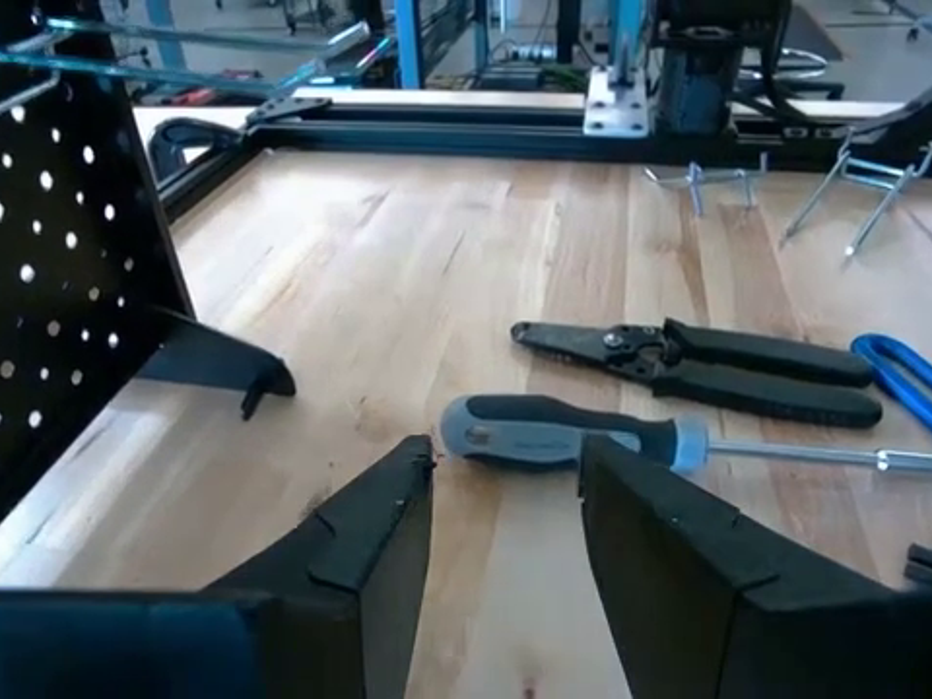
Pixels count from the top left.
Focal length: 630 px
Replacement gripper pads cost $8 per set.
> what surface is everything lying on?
A light wooden tabletop
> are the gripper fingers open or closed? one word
Open
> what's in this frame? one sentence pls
A robot gripper's black fingers point at hand tools on a wooden workbench, with a black perforated panel on the left and metal hooks at the back.
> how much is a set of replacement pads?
$8 per set
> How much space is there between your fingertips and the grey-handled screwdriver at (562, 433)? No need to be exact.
Looks like 133 mm.
